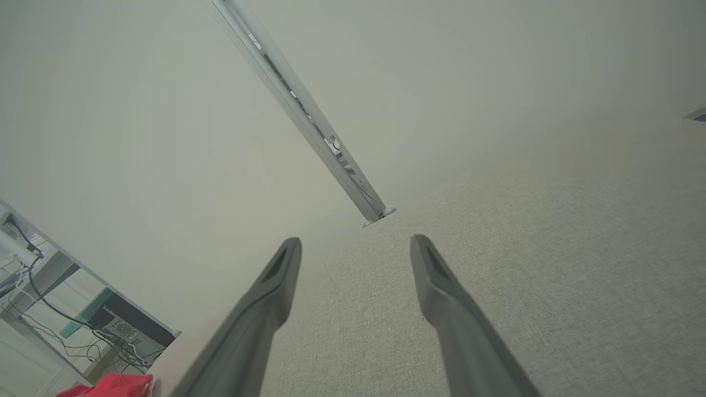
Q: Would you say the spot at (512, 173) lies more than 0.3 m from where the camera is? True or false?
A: true
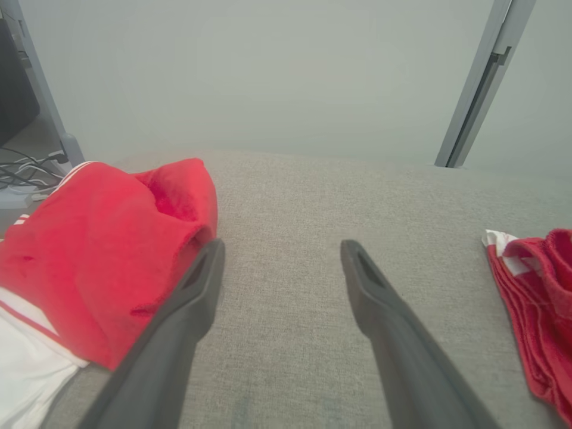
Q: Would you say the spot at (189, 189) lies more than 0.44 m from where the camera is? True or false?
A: false
